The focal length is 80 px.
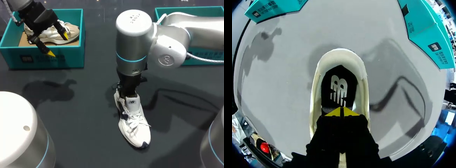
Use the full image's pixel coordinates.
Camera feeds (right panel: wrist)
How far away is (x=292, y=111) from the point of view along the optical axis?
0.182 metres

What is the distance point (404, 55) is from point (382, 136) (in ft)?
0.863

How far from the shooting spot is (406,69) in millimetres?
191

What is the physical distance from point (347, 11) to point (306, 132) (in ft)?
1.252

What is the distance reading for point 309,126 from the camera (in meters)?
0.188

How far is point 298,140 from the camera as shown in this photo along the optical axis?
188 millimetres

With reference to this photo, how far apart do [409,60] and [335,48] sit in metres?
0.233

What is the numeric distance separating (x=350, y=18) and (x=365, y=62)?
0.138 m

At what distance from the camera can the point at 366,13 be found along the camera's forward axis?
0.175 m

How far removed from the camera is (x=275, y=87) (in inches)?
6.89

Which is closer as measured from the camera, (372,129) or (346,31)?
(346,31)

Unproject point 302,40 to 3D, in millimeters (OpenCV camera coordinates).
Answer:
(-110, -113, 172)

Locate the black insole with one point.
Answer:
(340, 88)

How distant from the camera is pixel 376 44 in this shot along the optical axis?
182mm

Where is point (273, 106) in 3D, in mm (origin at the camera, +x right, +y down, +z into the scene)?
(-219, 75, 178)

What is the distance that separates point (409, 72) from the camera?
0.193 metres

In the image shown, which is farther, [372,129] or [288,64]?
[372,129]
